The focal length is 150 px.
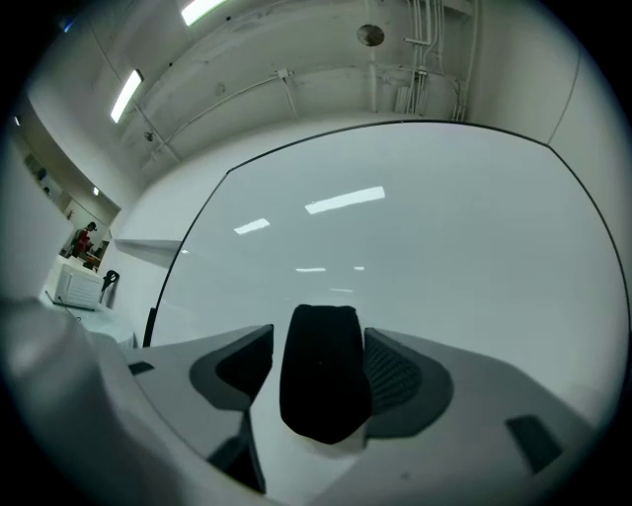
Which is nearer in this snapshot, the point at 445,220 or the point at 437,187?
the point at 445,220

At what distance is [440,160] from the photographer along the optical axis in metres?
0.179

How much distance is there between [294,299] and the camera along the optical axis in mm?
158

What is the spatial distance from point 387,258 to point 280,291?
124mm

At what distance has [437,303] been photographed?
10.8 centimetres

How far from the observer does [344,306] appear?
0.451 feet

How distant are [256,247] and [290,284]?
94mm

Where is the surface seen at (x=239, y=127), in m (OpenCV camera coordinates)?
(-1.009, -1.601, 1.437)

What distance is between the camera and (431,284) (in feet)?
0.385

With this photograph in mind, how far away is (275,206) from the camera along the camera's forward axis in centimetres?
25.6

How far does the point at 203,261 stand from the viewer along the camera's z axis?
0.265 m

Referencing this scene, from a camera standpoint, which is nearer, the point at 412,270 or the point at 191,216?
the point at 412,270

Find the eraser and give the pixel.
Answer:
(324, 380)

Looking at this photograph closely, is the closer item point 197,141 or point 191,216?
point 191,216

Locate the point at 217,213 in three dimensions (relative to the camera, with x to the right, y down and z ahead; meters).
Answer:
(-0.267, -0.104, 0.344)

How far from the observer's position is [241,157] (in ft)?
3.313

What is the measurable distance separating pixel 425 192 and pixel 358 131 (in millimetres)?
266

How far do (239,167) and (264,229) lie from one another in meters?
0.422
